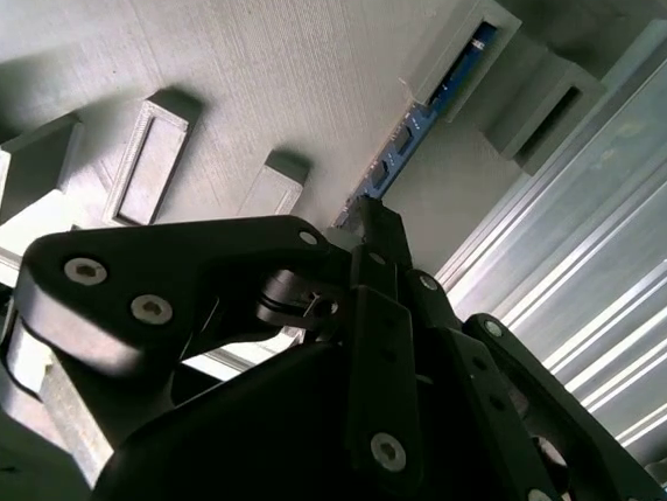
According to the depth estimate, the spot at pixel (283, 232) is 0.115 m from the camera.
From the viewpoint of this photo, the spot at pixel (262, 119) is 0.176 m away.
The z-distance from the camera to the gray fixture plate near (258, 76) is 0.168 m.
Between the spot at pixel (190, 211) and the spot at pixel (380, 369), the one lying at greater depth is the spot at pixel (190, 211).
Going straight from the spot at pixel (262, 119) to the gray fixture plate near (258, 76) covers 0.016 m.
